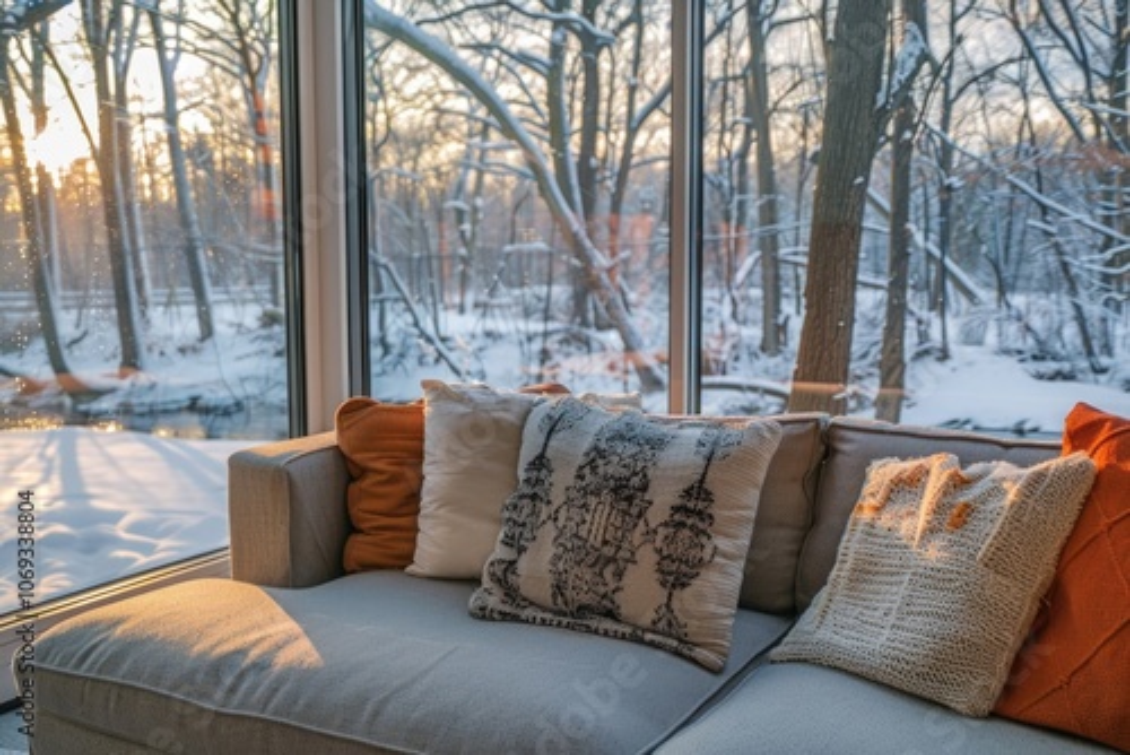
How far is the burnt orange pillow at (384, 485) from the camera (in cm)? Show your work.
Edges: (375, 399), (375, 570)
Real span ~ 39.1 cm
Apparent span = 570 - 399 = 171 px
Focal length ~ 1090 px
Distance = focal length * real span / apparent span = 1090 * 39.1 / 171 = 249.2 cm
